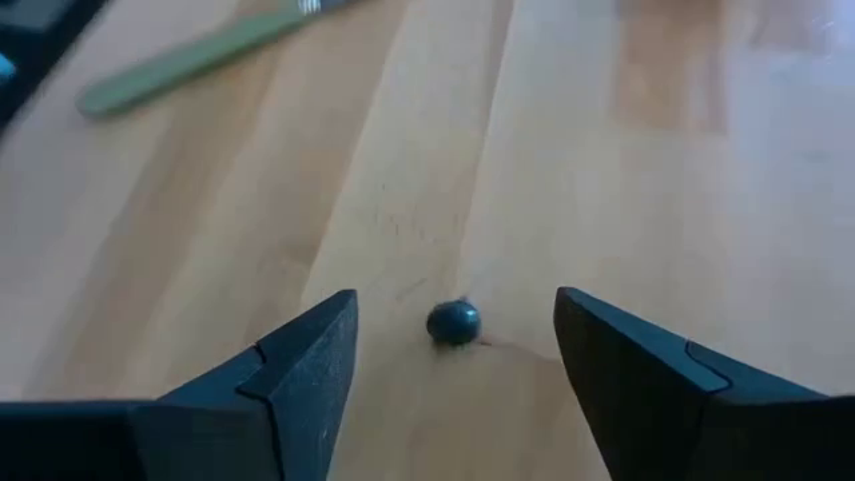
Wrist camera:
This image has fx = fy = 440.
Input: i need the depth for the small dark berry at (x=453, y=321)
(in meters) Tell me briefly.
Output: In camera coordinates, the small dark berry at (x=453, y=321) has a depth of 0.124m.
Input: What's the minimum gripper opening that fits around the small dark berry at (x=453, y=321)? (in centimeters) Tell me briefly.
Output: Edge to edge, the small dark berry at (x=453, y=321) spans 1.6cm.
